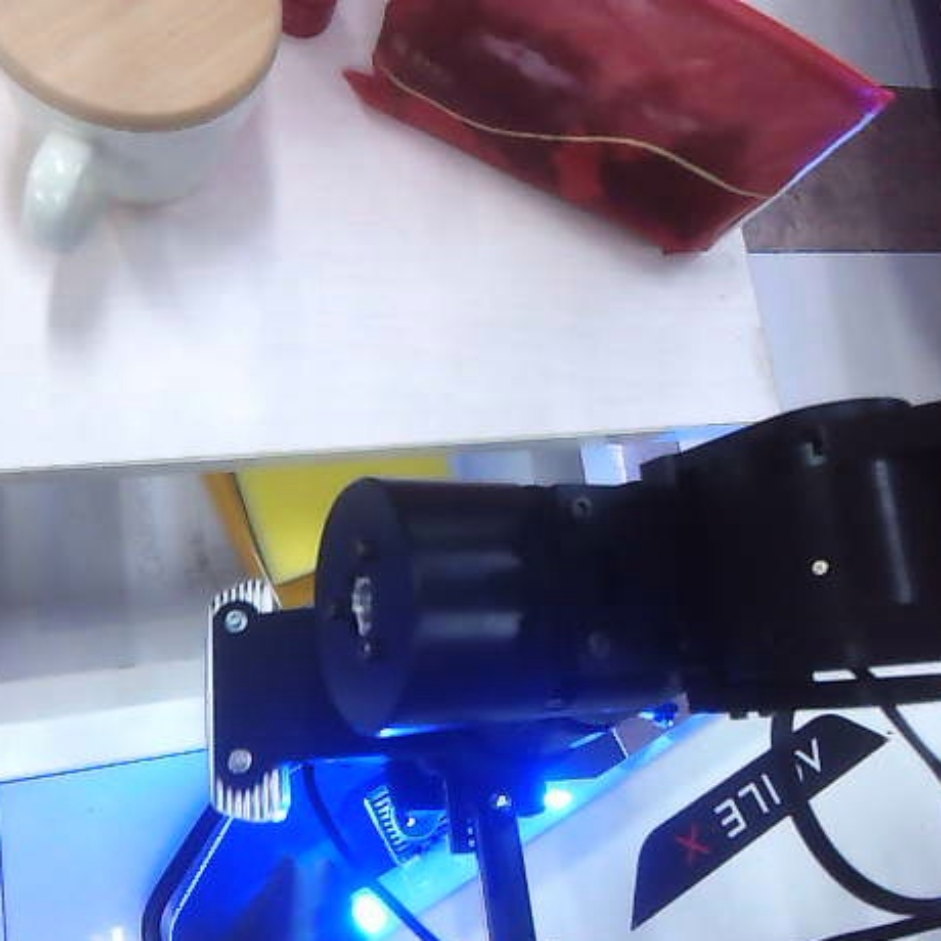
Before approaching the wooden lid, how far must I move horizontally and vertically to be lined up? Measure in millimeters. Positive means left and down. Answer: [86, -55]
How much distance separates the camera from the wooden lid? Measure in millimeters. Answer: 305
